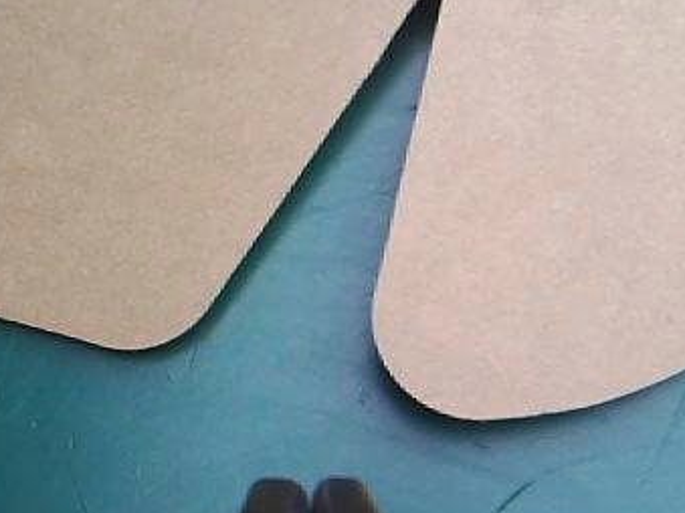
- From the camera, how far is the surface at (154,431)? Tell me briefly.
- 7.8 inches from the camera.
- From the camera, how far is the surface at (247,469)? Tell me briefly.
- 7.6 inches from the camera.
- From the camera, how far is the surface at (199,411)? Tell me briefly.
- 7.8 inches from the camera.
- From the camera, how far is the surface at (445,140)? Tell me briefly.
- 7.6 inches from the camera.
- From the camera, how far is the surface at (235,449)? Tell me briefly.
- 7.6 inches from the camera.
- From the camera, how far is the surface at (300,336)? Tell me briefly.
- 7.8 inches from the camera.
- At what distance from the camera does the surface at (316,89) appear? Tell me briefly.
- 8.0 inches, roughly.
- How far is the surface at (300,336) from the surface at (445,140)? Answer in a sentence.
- I'd say 1.9 inches.
